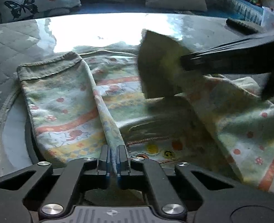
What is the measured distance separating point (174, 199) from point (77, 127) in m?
0.171

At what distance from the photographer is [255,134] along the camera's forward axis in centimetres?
21.8

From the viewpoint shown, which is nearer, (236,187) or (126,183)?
(236,187)

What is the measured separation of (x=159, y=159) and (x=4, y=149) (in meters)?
0.165

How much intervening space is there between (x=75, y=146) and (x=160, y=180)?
0.133 metres

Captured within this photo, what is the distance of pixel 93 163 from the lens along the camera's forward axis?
0.347 feet

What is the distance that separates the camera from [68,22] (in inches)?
16.73

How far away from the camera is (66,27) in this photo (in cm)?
40.6

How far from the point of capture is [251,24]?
612 millimetres

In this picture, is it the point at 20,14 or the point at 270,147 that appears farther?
the point at 20,14

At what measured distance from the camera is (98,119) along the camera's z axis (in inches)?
9.16

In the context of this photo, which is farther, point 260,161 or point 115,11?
point 115,11

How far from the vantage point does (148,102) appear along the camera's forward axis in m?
0.262

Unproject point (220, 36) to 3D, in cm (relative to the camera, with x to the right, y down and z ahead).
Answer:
(21.2, -18.1, 46.4)

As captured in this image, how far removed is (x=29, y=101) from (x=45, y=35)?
0.665ft

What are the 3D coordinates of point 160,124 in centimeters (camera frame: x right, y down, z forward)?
(2.6, 1.5, 23.4)

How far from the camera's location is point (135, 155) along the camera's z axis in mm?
200

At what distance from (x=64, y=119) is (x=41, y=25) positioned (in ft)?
1.000

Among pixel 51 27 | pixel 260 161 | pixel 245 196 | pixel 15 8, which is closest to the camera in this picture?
pixel 245 196

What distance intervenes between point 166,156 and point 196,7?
182.2 centimetres

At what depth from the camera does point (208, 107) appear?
24.2 centimetres

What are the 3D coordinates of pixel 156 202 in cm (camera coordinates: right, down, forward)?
(0.7, 3.2, 6.7)

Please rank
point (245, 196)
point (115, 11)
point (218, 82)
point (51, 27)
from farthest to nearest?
point (115, 11), point (51, 27), point (218, 82), point (245, 196)
